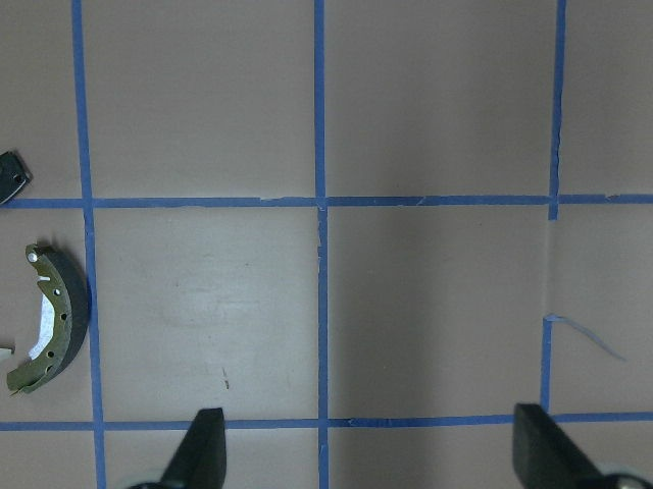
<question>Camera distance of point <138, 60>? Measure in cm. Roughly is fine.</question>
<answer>47 cm</answer>
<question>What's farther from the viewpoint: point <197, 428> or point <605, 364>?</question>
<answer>Point <605, 364></answer>
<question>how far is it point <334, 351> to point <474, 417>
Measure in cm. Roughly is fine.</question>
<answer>17 cm</answer>
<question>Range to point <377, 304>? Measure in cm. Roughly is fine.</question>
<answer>50 cm</answer>
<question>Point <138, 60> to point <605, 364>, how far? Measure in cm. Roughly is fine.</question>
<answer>58 cm</answer>
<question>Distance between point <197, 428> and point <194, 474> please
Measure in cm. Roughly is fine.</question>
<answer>2 cm</answer>
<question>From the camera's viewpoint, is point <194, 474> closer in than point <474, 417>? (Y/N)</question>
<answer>Y</answer>
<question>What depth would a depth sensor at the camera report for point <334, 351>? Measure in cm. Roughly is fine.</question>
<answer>50 cm</answer>
